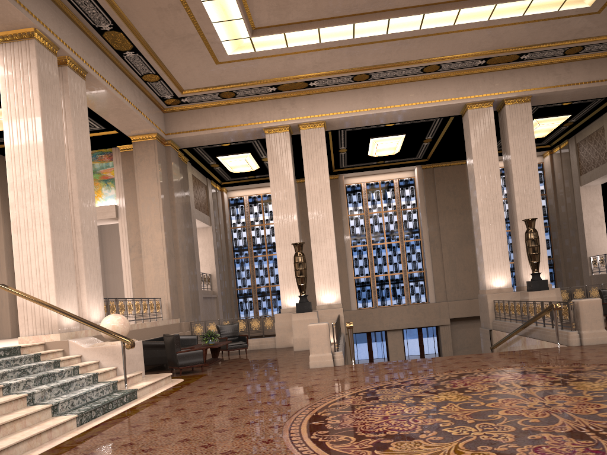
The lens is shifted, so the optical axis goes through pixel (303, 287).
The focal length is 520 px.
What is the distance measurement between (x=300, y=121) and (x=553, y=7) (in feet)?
22.1

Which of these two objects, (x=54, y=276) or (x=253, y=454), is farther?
(x=54, y=276)

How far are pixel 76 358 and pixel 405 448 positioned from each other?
6.39 metres

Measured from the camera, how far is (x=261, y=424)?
5.47m

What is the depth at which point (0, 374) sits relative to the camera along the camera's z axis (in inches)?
265

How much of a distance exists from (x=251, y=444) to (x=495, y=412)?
2.37 metres

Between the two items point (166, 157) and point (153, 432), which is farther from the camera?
point (166, 157)

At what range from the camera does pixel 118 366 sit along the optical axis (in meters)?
8.73

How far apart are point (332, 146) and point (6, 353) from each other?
13.1 meters

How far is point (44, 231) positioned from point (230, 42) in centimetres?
620

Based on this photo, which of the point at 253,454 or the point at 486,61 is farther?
the point at 486,61

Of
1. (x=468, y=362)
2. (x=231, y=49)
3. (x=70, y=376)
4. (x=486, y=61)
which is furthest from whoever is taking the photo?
(x=486, y=61)

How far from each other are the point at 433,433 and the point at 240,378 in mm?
5183

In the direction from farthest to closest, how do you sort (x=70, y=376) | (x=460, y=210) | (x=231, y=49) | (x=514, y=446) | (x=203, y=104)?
(x=460, y=210)
(x=203, y=104)
(x=231, y=49)
(x=70, y=376)
(x=514, y=446)

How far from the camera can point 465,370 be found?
25.5 feet

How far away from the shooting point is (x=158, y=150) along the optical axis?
14.8 m

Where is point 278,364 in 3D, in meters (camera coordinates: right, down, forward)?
(-0.51, 1.59, 10.72)

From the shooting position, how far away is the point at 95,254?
411 inches

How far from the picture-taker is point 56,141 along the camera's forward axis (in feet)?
30.8

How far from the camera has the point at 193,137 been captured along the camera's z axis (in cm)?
1537

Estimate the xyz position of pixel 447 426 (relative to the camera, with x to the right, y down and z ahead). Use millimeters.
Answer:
(1303, 1260, 4715)

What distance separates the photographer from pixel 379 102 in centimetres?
1475

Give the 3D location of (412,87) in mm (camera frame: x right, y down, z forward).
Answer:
(3058, -5626, 14680)
